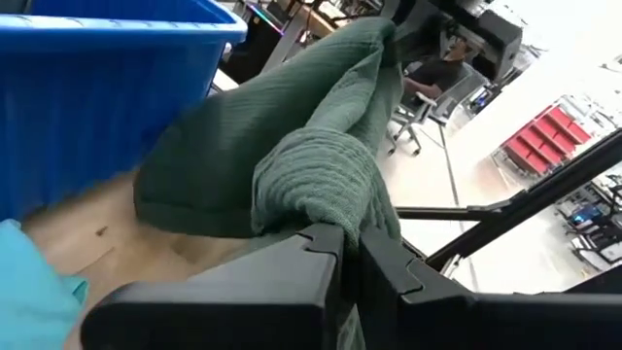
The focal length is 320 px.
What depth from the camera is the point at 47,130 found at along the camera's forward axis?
267mm

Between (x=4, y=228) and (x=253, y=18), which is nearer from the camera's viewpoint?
(x=4, y=228)

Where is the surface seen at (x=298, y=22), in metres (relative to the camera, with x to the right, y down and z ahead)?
(-0.093, -0.973, 1.967)

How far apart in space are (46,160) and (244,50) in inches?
85.70

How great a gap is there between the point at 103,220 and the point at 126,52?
0.22 m

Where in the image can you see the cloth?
(321, 185)

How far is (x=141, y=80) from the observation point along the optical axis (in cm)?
32.6

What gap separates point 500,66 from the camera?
25.1 cm

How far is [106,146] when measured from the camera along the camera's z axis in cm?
34.6

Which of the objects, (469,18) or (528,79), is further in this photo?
(528,79)

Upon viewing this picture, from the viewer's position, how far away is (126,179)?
1.468ft

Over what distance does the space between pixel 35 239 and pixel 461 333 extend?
17.13 inches

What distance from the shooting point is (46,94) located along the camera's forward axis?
0.803ft

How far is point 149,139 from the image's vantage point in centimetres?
41.1

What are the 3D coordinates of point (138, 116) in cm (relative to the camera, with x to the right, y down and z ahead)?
(-20.2, -7.1, 36.1)

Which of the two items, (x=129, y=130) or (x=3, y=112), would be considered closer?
(x=3, y=112)

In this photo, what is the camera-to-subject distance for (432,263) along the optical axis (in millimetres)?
706

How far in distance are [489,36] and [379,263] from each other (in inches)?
9.67
